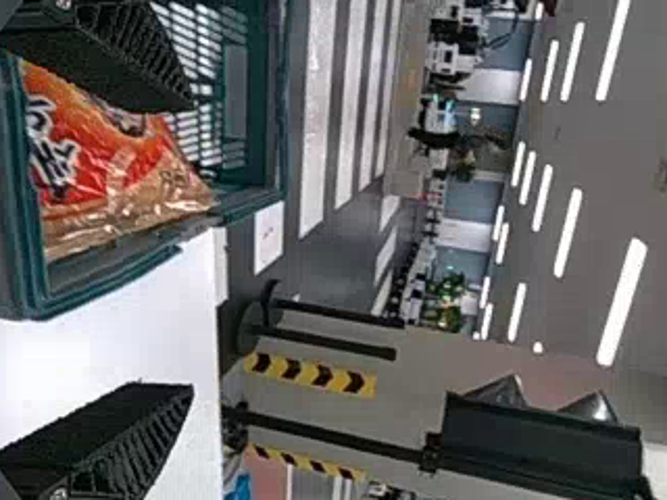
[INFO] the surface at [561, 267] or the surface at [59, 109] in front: the surface at [59, 109]
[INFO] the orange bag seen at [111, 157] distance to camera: 0.9 ft
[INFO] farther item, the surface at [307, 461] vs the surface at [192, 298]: the surface at [307, 461]
